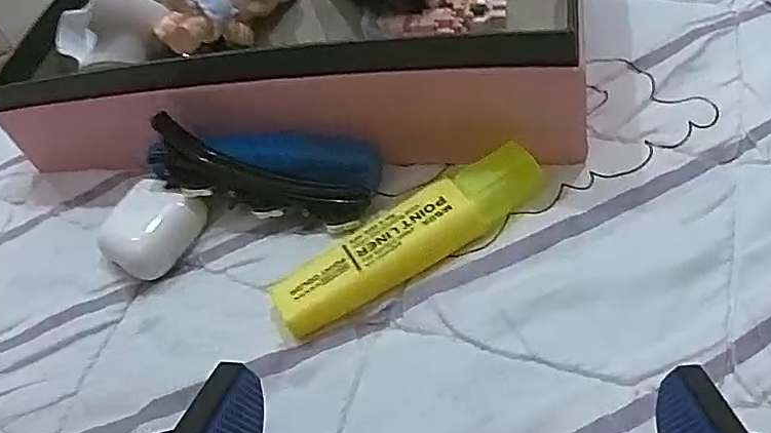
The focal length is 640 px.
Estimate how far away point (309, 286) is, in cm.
20.6
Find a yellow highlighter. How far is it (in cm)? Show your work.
Position in the image: (448, 213)
Edge pixels: (280, 312), (536, 163)
Size in the image = √((536 - 280)² + (312 - 163)²) = 296 px
Actual size ≈ 10.1 cm
Depth = focal length × actual size / size in the image = 640 × 10.1 / 296 = 21.8 cm
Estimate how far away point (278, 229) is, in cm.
23.7
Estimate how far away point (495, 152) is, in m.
0.224
